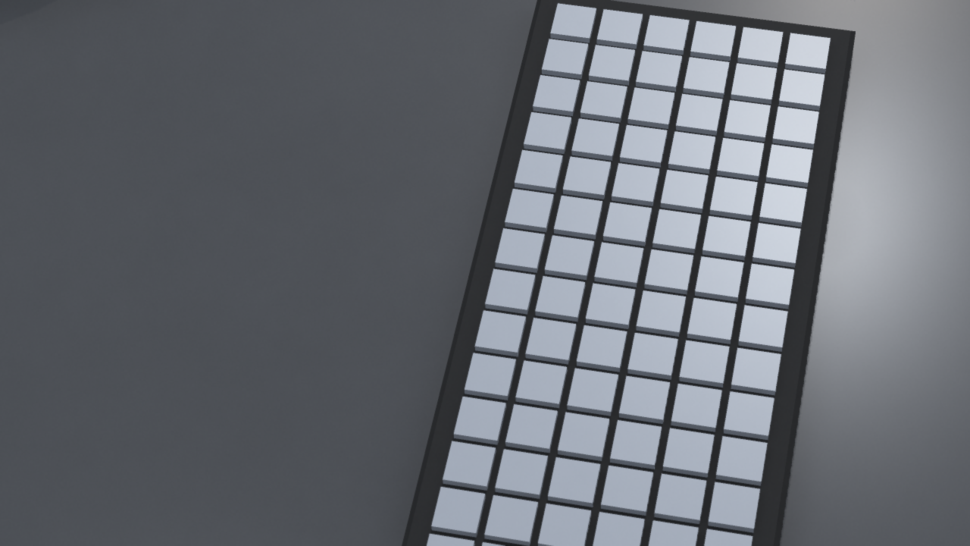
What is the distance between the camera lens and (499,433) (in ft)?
2.796

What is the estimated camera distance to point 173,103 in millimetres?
964

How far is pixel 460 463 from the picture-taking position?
0.844 meters

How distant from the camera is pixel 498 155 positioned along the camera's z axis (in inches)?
37.09

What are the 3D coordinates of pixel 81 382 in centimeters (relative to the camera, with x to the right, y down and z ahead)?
(-15.2, 4.1, 88.9)

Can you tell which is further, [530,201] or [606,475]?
[530,201]

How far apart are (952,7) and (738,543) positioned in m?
0.276

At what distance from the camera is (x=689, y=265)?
2.913ft

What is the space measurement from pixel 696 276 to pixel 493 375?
0.289 feet

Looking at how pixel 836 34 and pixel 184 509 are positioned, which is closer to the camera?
pixel 184 509

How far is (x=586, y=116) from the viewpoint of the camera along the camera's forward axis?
93.2 centimetres

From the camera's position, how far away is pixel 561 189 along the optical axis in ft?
2.999

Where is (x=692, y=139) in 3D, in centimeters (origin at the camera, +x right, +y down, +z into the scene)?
(8.1, -5.2, 92.1)

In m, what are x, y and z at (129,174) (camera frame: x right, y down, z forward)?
(-0.142, -0.039, 0.944)

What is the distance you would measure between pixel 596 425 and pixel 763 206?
4.57 inches

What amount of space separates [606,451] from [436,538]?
0.070 meters

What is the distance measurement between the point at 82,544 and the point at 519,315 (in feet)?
0.589

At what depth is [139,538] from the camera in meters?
0.851

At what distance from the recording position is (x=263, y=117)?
37.70 inches

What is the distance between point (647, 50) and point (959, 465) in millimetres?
214
